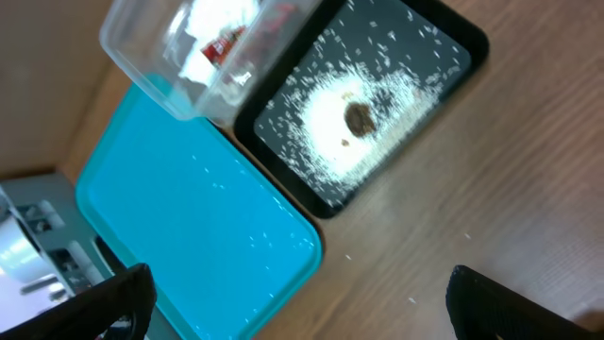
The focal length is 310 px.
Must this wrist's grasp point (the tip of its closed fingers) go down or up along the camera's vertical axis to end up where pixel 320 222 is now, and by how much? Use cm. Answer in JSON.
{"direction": "down", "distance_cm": 3.9}

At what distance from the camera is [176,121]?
0.487 metres

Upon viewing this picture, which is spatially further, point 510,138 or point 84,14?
point 84,14

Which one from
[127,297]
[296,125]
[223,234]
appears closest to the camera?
[127,297]

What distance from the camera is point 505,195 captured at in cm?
34.4

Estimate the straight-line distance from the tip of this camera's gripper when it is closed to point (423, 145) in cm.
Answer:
31.8

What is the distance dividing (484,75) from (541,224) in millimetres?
177

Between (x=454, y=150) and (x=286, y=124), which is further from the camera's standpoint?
(x=286, y=124)

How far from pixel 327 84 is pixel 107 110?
0.406 meters

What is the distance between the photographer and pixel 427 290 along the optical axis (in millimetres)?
381

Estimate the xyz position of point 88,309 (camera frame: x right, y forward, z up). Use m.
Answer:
(-0.046, 0.067, -0.031)

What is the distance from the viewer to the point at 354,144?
1.294 feet

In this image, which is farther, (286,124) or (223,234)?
(223,234)

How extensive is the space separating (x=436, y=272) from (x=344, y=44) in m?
0.307

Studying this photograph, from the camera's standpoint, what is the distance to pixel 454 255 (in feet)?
1.204

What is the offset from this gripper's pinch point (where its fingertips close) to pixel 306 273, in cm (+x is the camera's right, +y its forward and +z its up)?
(1.0, 33.2, -11.1)

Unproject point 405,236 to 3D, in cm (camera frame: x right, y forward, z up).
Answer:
(13.3, 38.5, -8.5)

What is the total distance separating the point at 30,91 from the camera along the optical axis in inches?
18.31

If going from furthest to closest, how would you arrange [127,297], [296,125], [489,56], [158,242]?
[158,242] > [296,125] > [489,56] > [127,297]

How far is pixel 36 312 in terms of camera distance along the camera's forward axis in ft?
1.752

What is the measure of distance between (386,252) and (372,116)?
175 millimetres

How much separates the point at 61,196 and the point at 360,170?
542mm

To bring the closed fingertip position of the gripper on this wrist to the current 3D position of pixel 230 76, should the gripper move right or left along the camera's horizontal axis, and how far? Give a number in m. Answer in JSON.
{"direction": "left", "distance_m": 0.082}

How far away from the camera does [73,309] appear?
0.212 ft

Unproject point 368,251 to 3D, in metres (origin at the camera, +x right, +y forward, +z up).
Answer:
(0.091, 0.401, -0.109)

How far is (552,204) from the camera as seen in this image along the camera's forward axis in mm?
330

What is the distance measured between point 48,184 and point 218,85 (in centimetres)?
44.3
